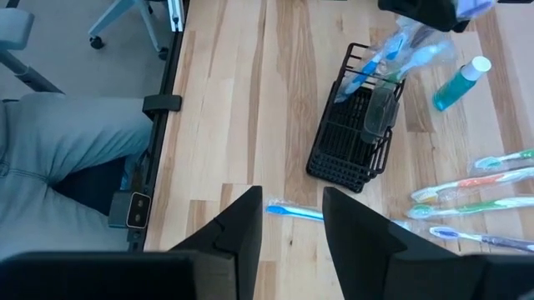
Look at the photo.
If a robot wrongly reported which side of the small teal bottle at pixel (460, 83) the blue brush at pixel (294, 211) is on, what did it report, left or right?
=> Right.
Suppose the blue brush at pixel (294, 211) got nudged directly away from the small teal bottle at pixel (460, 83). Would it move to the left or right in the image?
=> Left.
